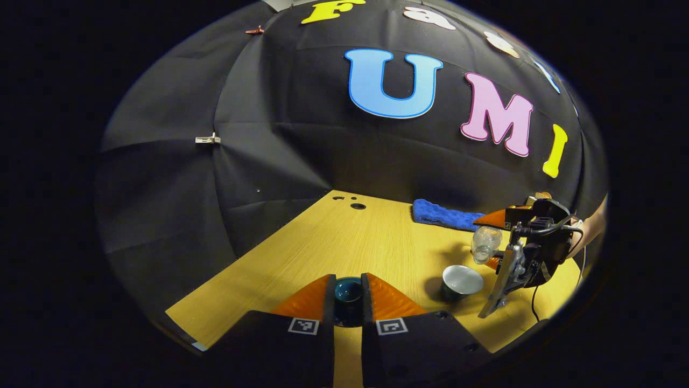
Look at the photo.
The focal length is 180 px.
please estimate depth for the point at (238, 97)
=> 18.1 inches
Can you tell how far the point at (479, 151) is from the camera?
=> 17.8 inches
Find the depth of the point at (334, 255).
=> 12.5 inches
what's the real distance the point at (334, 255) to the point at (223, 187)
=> 20.0 inches
